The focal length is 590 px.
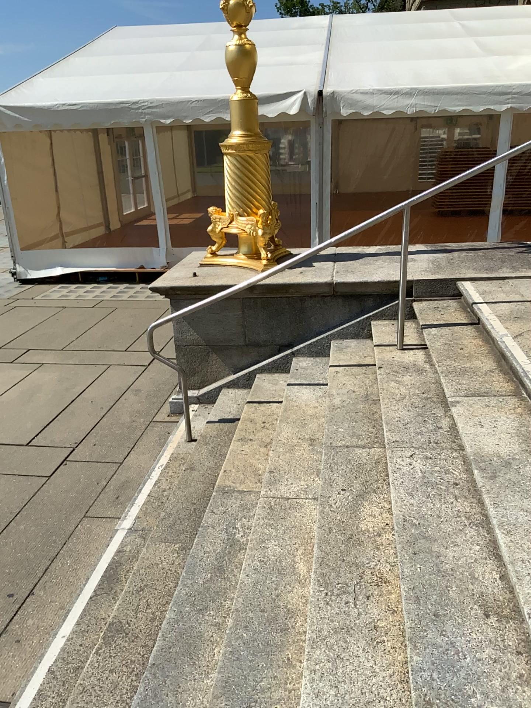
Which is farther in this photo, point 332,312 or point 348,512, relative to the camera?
point 332,312

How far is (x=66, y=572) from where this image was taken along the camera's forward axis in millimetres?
3164

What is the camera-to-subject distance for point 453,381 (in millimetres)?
2986

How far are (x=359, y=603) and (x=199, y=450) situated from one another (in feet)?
6.58

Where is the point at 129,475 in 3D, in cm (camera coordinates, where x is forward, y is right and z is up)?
(412, -94, -91)

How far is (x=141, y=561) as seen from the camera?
9.59 feet

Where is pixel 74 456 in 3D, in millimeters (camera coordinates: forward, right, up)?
(4465, -1440, -836)

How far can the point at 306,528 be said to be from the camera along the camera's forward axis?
2539 mm

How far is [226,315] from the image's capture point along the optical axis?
15.5ft

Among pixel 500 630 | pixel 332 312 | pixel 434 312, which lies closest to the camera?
pixel 500 630

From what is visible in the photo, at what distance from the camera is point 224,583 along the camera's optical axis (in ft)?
8.14

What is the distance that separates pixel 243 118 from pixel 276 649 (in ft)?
12.8

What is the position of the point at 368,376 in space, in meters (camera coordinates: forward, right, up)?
(3.75, 0.66, -0.19)

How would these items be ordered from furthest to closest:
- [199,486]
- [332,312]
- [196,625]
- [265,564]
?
[332,312] > [199,486] > [265,564] > [196,625]

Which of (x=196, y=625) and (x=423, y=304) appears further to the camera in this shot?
(x=423, y=304)

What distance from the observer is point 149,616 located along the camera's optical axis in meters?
2.51

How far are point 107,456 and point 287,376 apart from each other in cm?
148

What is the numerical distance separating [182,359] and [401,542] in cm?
311

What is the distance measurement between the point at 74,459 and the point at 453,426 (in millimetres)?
2886

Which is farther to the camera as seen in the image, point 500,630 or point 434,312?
point 434,312

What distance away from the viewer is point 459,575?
188 centimetres

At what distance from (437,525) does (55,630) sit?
1.83 metres

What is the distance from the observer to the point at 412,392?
3.21m
